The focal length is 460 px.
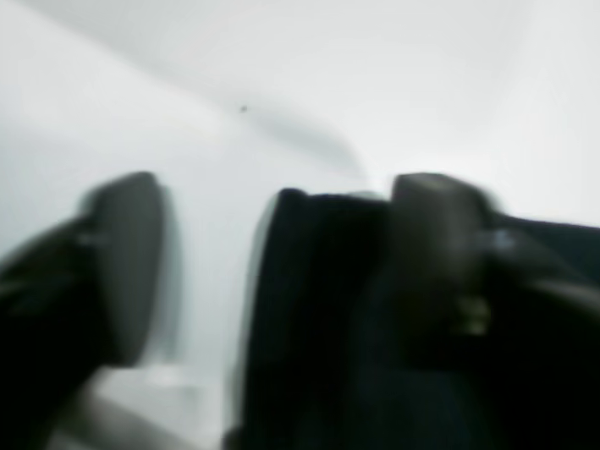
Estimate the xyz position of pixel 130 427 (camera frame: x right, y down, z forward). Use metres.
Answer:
(-0.048, 0.057, 0.131)

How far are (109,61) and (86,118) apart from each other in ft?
0.064

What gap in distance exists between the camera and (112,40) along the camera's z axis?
0.139m

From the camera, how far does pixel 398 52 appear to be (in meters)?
0.144

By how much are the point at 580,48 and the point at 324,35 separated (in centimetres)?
8.2

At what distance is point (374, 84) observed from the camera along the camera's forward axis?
0.142 m

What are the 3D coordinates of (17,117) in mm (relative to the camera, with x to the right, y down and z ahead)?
(-87, -33, 137)

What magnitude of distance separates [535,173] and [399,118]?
1.78 inches

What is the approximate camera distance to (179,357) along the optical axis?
5.10 inches

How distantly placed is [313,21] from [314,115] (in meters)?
0.030

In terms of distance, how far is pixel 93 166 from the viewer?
136 millimetres

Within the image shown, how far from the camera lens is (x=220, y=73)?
139 millimetres

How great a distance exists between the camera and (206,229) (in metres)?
0.136

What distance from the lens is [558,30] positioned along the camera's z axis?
0.484 ft

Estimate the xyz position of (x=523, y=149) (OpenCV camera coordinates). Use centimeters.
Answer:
(6.9, -2.4, 14.4)

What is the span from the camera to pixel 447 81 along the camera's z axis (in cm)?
14.4

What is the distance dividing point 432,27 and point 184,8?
3.08 inches
